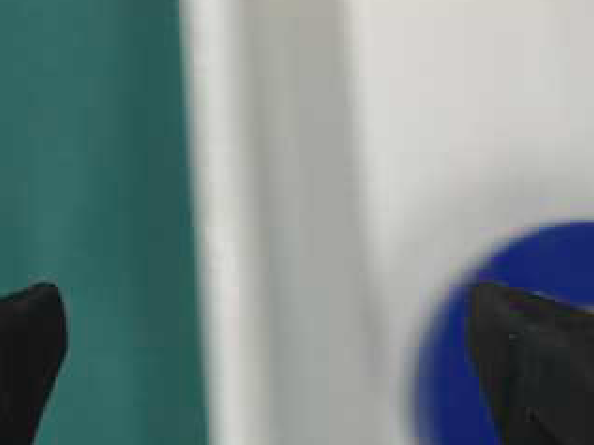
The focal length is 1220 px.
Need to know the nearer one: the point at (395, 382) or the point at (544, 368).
The point at (544, 368) is the nearer one.

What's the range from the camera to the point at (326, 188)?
The depth is 10.7 inches.

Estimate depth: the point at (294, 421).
Looks like 10.1 inches.

